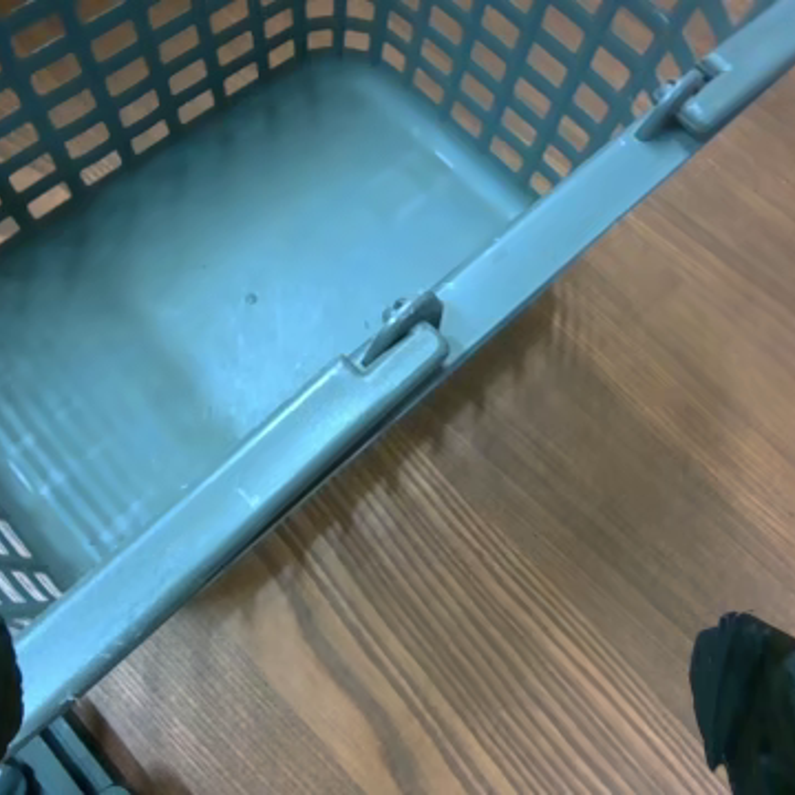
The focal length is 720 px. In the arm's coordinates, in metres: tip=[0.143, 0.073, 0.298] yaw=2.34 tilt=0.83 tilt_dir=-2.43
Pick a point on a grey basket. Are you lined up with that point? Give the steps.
Grey basket: pixel (319, 420)
Where the gripper would land if lowered vertically: (324, 669)
Error right in the image ≈ -0.007 m
Error up in the image ≈ 0.052 m
Image right, in the arm's axes = (cos(yaw), sin(yaw)) = (cos(2.34), sin(2.34)) = (-0.696, 0.718)
Image up, in the arm's axes = (-sin(yaw), cos(yaw)) = (-0.718, -0.696)
Move = error right * image right + error up * image up = -0.007 * (-0.696, 0.718) + 0.052 * (-0.718, -0.696) = (-0.032, -0.041) m
Target = tip + move = (0.143, 0.073) + (-0.032, -0.041) = (0.111, 0.032) m
Length of the move = sqrt((-0.032)^2 + (-0.041)^2) = 0.052 m
Lined up (within 0.02 m)? 0.052 >= 0.02, so no
